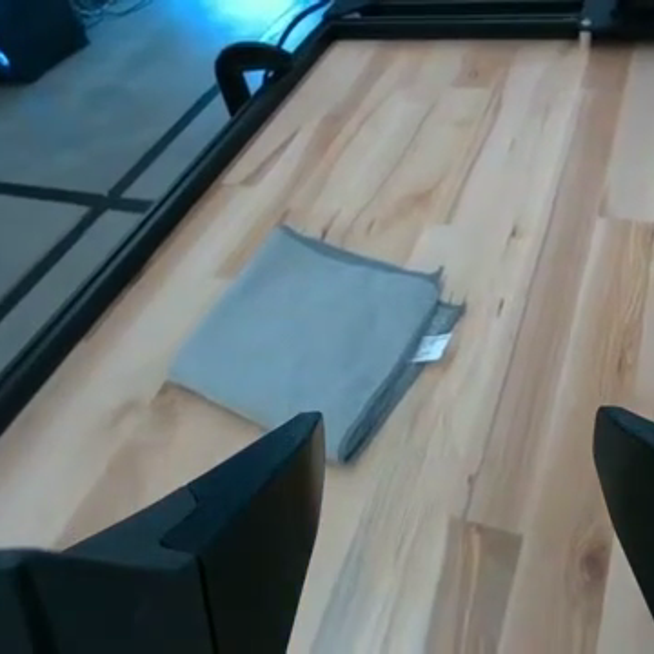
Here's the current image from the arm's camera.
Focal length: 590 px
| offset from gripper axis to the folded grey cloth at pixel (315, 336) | left: 7 cm / down: 9 cm |
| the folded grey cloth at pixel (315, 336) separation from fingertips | 30 cm |
